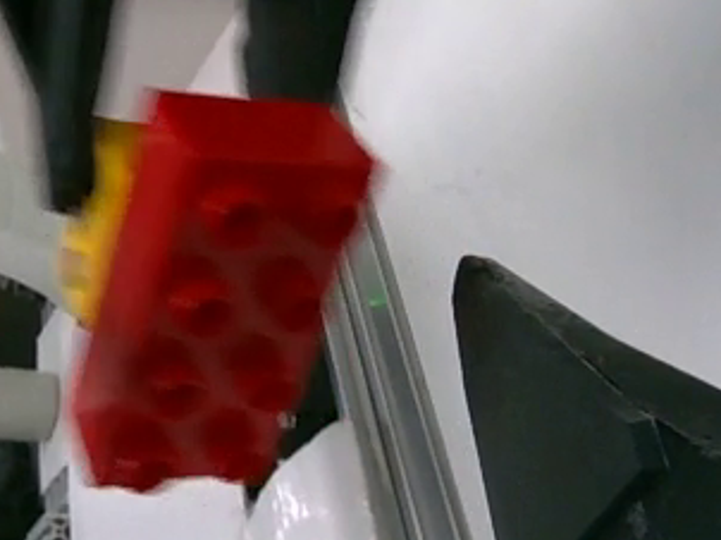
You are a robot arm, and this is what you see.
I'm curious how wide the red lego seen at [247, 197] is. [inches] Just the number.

1.2

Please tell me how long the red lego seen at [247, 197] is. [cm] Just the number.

6.3

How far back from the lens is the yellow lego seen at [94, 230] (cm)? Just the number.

15.5

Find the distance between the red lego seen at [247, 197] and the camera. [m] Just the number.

0.125

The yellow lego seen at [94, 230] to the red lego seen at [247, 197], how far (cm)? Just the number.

4.0

